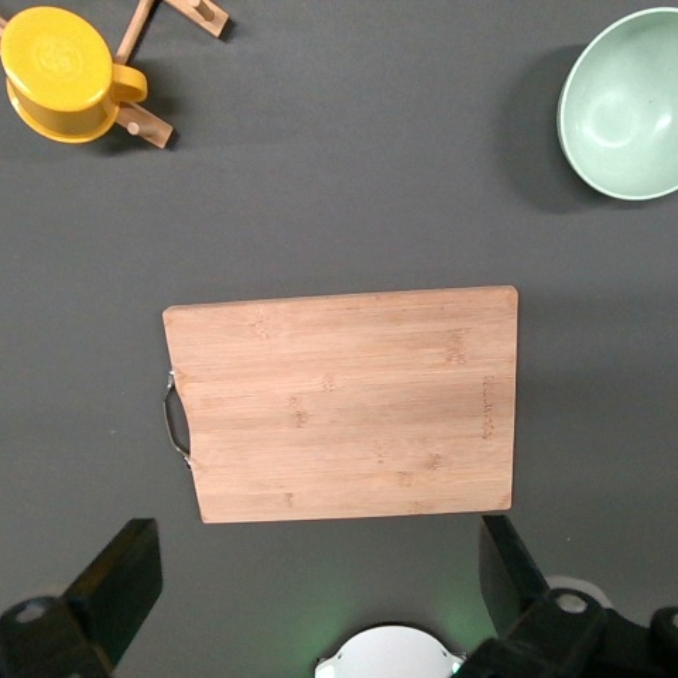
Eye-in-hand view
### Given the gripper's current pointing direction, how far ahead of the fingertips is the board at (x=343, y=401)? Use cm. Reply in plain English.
The board: 37 cm.

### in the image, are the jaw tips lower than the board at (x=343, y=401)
Yes.

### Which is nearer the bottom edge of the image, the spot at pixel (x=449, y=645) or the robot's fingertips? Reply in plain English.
The spot at pixel (x=449, y=645) is closer to the bottom edge than the robot's fingertips.

